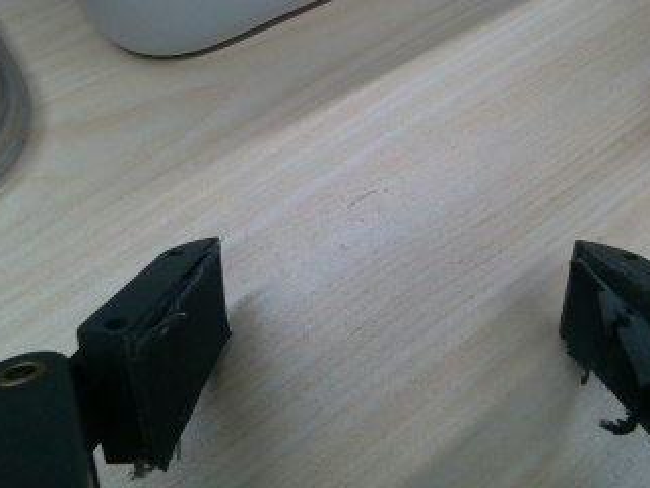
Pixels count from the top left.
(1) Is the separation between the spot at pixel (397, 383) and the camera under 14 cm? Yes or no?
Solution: yes
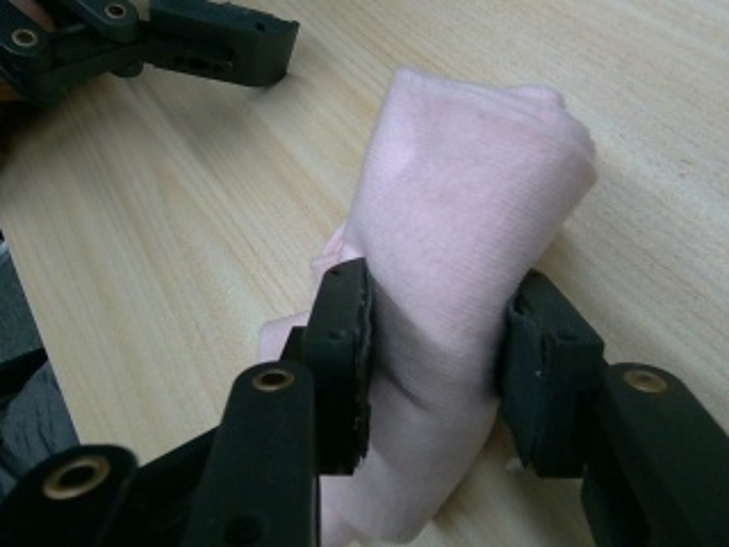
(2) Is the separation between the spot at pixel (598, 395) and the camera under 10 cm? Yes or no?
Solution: yes
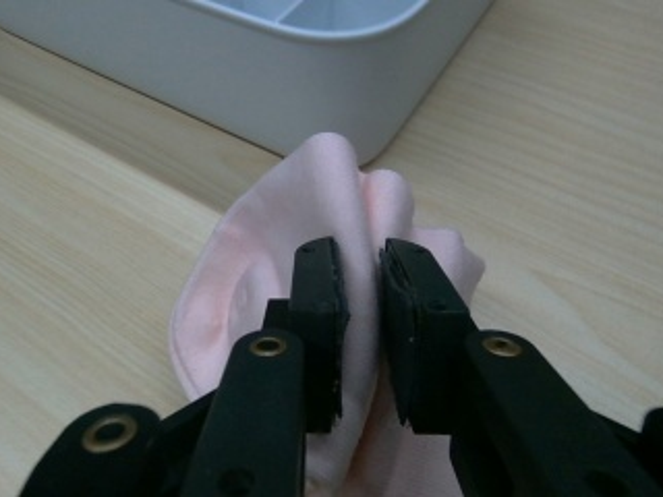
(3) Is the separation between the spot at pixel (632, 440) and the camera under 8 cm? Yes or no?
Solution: yes
